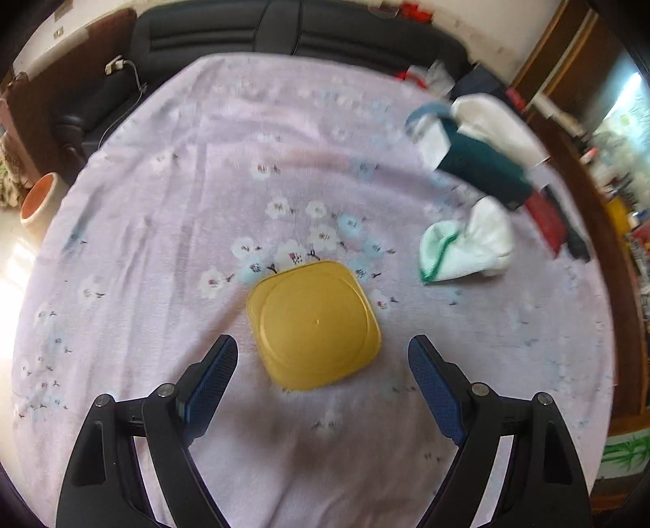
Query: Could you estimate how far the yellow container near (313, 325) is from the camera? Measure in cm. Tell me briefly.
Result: Depth: 12.8 centimeters.
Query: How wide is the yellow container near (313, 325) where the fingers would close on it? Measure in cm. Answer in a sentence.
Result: It's about 6.6 centimeters across.
